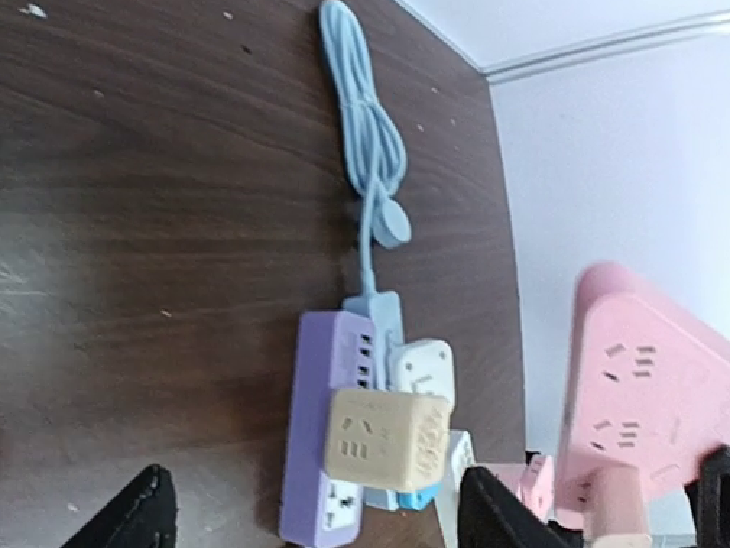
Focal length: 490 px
A vertical line starts at the photo's centre and slides sideways. To cross the pink socket block at <664, 392> before reaching a side edge, which way should it slide, right or left? right
Would at least one of these be false in the camera view: 'the pink socket block at <664, 392> is right of the gripper', 'the gripper is left of the pink socket block at <664, 392>'? no
Would a depth camera at this viewpoint give the pink socket block at <664, 392> a lesser depth reading than the beige cube adapter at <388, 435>? yes
Suppose a radar at the camera lens pinged once. Would the echo off the pink socket block at <664, 392> arrive before the echo off the beige cube adapter? yes
